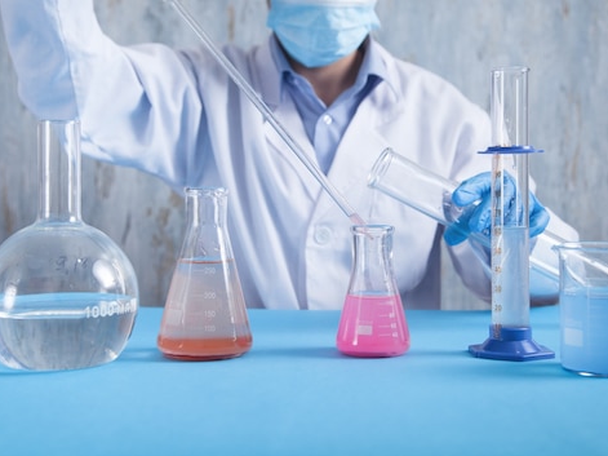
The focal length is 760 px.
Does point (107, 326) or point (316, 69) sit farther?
point (316, 69)

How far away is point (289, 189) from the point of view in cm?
158

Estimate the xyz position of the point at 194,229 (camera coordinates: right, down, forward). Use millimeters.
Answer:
(-127, 1, 878)

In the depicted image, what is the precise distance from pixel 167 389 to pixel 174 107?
2.98ft

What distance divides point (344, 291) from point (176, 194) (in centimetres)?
88

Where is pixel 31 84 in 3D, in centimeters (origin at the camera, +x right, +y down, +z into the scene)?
(-47, -25, 130)

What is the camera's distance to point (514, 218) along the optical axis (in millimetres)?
898

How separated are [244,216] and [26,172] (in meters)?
0.91

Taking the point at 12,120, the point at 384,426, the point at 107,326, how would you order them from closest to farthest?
the point at 384,426
the point at 107,326
the point at 12,120

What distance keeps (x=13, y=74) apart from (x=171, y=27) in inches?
18.7

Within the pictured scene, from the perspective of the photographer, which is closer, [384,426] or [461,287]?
[384,426]

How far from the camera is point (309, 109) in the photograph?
65.2 inches

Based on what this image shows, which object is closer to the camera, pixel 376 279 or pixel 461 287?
pixel 376 279

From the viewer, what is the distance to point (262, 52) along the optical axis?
1.70 meters

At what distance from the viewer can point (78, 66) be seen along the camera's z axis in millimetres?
1261

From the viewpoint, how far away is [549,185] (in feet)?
7.49

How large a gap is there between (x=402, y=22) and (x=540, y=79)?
1.44ft

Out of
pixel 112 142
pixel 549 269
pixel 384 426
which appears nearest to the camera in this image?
pixel 384 426

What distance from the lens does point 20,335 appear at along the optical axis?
2.50 feet

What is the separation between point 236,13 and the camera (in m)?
2.24

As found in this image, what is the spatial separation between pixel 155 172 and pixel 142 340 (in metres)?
0.71

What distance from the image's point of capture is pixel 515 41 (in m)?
2.25

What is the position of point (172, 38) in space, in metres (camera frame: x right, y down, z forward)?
(-0.38, -0.55, 2.22)
